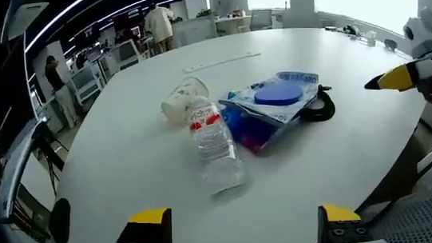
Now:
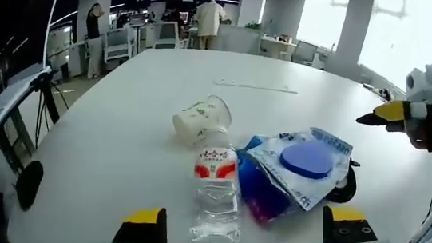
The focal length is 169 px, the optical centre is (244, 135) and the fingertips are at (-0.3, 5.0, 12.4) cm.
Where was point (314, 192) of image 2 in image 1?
[289, 111]
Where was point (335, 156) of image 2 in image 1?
[304, 86]
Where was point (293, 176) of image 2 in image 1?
[268, 107]
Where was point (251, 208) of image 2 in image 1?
[245, 143]
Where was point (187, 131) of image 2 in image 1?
[175, 111]
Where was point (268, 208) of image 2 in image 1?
[258, 138]
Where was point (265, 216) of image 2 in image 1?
[258, 144]
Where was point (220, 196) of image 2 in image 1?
[218, 144]
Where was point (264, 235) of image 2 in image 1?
[263, 161]
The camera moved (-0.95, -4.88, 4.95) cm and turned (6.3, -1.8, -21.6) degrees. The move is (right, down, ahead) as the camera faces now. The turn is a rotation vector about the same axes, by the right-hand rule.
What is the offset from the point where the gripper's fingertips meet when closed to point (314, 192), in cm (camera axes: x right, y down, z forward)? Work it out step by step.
In image 1: (289, 111)
Lens distortion: too large to triangulate
Depth ≈ 17.7 cm
Right of the camera ≈ 8.1 cm
Down from the camera ≈ 6.6 cm
Offset = (right, down, depth) − fingertips = (8.1, 6.6, 17.7) − (-0.3, 5.0, 12.4) = (8.4, 1.6, 5.3) cm
Would the fingertips close on that exact spot? no
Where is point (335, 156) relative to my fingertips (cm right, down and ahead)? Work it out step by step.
In image 1: (304, 86)
Lens distortion: too large to triangulate
Depth ≈ 27.1 cm
Right of the camera ≈ 16.4 cm
Down from the camera ≈ 3.8 cm
Offset = (right, down, depth) − fingertips = (16.4, 3.8, 27.1) − (-0.3, 5.0, 12.4) = (16.7, -1.2, 14.7) cm
Would the fingertips close on that exact spot? no
